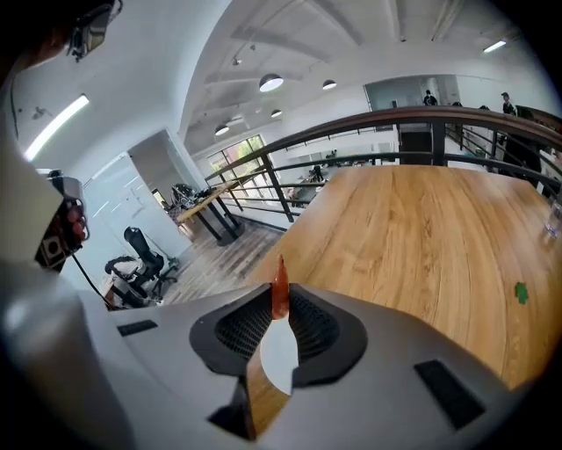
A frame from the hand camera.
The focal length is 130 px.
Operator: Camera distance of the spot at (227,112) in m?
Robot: 3.88 m
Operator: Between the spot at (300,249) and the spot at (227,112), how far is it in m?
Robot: 5.81 m
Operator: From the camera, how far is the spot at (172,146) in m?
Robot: 1.90 m
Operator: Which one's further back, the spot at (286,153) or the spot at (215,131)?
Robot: the spot at (286,153)
